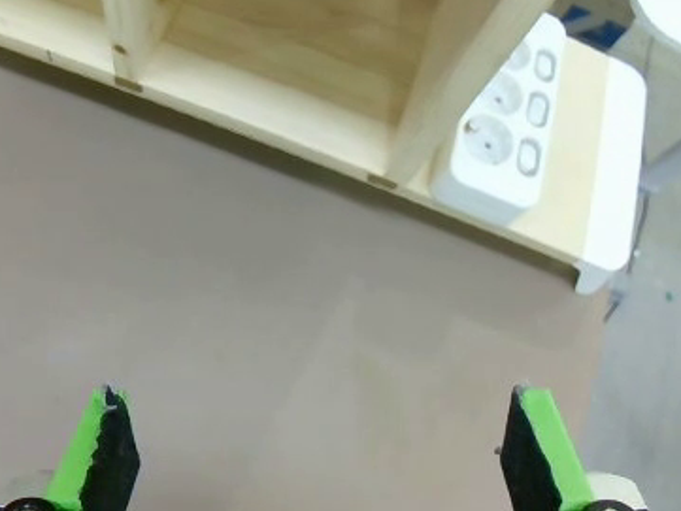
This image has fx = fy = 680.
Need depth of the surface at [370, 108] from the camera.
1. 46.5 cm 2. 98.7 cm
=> 1. 46.5 cm
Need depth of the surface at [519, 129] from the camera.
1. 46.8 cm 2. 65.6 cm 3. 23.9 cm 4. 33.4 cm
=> 1. 46.8 cm
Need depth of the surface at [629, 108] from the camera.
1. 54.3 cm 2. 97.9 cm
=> 1. 54.3 cm
